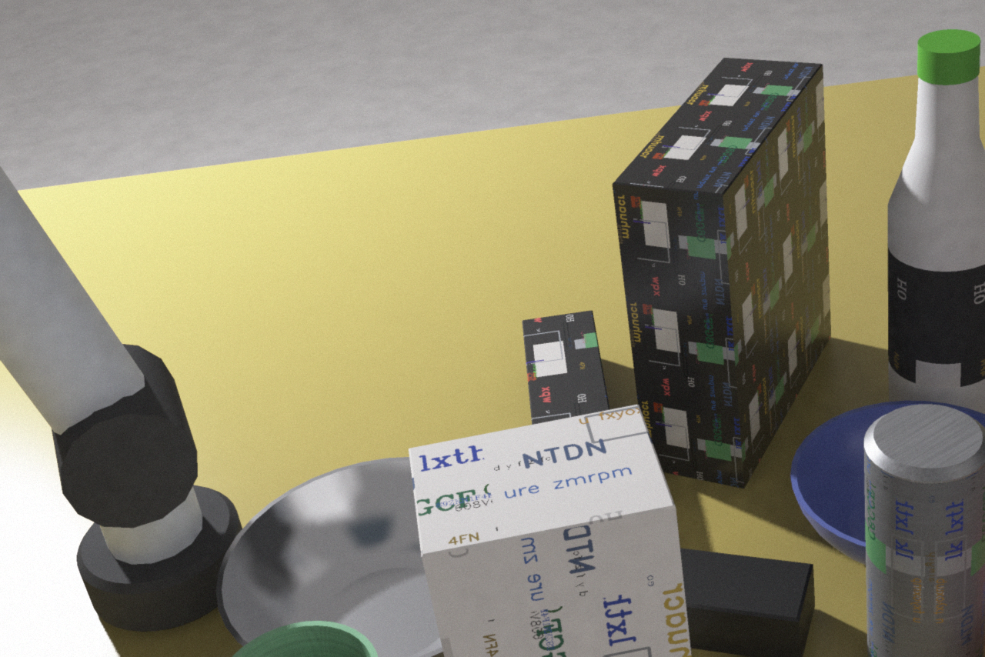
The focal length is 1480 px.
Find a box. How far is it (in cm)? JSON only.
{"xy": [727, 265], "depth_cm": 75.1}
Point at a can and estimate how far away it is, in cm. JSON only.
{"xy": [925, 533], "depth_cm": 63.1}
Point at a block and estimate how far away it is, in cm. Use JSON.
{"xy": [747, 604], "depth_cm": 71.1}
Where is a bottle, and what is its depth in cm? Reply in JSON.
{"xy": [940, 235], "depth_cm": 76.4}
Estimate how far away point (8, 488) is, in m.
0.935
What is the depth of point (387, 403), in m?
0.953
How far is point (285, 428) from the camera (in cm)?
94.6
